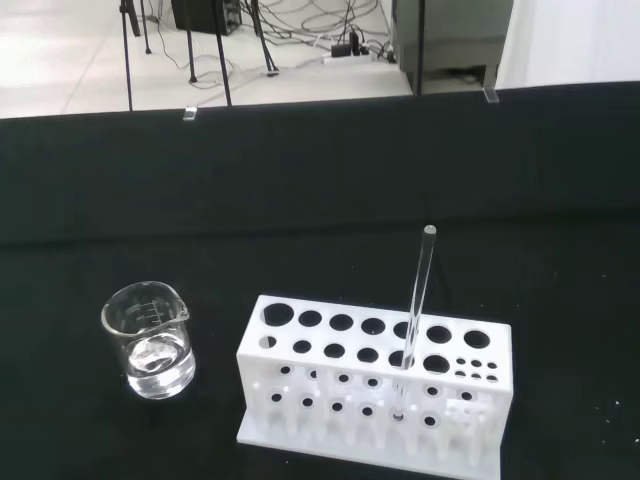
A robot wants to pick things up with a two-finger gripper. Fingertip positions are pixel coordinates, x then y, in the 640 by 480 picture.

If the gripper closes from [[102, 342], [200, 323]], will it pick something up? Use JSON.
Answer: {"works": true}

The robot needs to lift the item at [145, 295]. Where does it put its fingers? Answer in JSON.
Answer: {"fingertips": [[98, 345], [194, 309]]}

